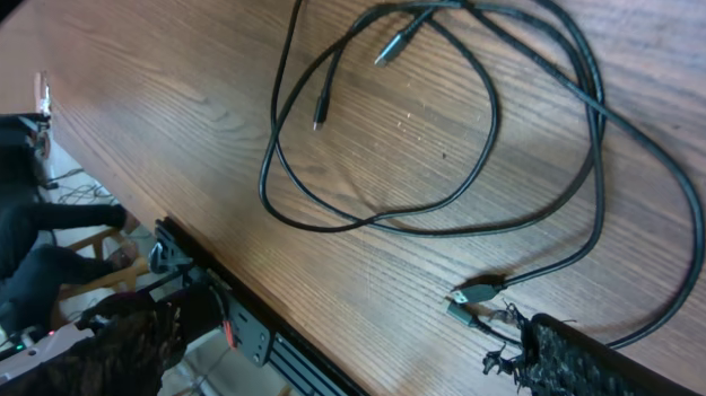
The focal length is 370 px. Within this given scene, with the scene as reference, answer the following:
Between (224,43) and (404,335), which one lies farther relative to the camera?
(224,43)

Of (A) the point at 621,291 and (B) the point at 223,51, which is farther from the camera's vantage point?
(B) the point at 223,51

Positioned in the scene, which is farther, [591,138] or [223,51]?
[223,51]

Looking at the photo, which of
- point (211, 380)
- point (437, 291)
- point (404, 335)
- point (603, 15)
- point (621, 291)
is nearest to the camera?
point (603, 15)

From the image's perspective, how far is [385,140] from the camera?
0.30 meters

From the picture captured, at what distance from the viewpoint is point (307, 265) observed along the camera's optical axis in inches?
15.46

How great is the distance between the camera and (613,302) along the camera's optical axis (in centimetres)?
23.8

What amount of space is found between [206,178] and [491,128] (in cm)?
35.0

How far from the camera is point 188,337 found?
0.42 m

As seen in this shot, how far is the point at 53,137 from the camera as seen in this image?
0.72 m

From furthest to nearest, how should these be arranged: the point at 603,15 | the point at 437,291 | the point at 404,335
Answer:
the point at 404,335 → the point at 437,291 → the point at 603,15

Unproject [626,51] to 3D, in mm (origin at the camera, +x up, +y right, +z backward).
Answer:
(82, 152, -204)

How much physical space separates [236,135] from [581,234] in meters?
0.34

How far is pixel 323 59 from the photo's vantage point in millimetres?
315

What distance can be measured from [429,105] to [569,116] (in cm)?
9.3

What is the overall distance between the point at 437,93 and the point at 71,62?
63.6 centimetres

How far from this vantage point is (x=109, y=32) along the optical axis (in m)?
0.50

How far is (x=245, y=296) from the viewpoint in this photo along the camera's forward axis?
1.488 ft

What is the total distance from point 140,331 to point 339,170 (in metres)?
0.26

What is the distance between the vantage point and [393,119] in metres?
0.29

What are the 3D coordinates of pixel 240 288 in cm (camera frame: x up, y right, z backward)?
(-11.4, -14.3, -46.1)

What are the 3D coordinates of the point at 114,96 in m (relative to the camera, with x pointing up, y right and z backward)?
(0.152, -0.357, -0.540)

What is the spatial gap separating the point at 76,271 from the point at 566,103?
2044 millimetres
